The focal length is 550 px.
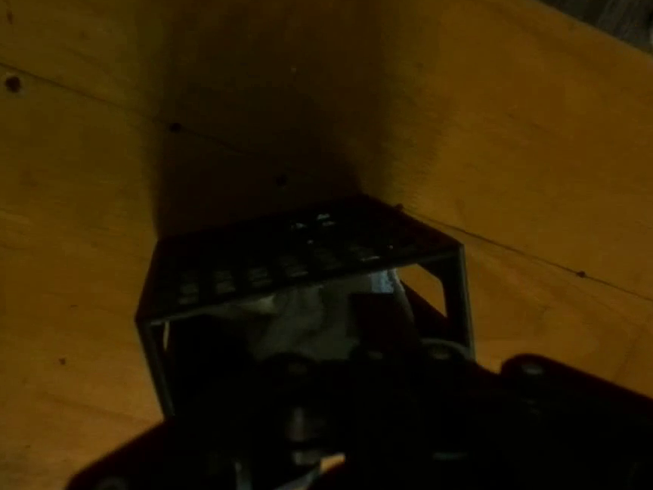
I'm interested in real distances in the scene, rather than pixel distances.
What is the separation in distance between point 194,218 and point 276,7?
0.128 meters

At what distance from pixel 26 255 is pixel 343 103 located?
0.207 m

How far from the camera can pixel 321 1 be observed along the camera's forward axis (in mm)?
313

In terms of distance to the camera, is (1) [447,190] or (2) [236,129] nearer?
(2) [236,129]

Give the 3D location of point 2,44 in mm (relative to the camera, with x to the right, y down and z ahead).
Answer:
(-171, -106, 280)

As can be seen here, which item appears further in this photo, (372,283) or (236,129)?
(236,129)

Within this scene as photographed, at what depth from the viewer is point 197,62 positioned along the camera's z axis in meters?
0.305

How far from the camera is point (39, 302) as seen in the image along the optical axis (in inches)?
12.57

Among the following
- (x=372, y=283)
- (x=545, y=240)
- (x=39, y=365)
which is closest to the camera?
(x=372, y=283)

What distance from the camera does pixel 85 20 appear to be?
0.287 meters

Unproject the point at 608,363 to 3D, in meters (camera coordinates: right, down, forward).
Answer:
(0.204, 0.087, 0.425)

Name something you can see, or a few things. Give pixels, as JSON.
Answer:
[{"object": "towel", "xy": [310, 315]}]

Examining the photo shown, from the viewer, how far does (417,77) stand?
33.6 centimetres

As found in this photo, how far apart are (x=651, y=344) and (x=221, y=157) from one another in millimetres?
339

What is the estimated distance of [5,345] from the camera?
0.322 meters

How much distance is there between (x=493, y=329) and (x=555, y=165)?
0.116 meters

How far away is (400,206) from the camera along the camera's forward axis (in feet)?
1.163

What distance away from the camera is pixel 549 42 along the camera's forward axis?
1.148ft
